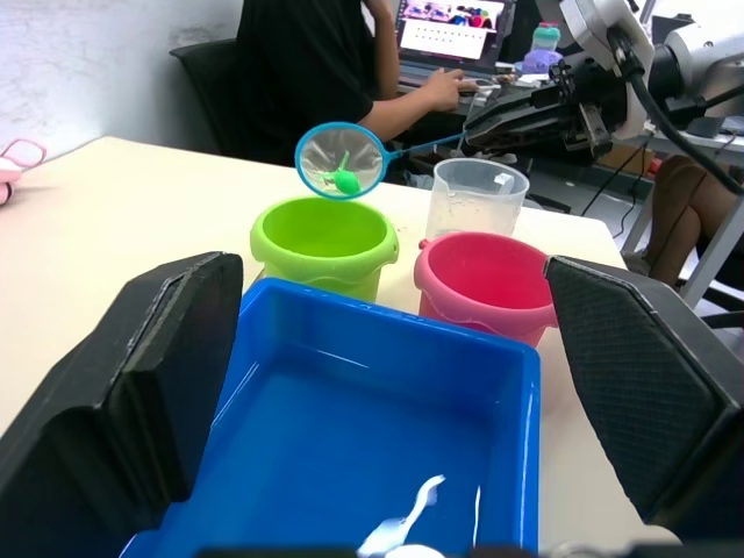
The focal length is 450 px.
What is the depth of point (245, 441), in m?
0.265
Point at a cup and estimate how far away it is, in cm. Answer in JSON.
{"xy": [476, 199], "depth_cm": 36.6}
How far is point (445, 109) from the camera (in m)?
0.961
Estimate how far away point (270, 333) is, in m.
0.318
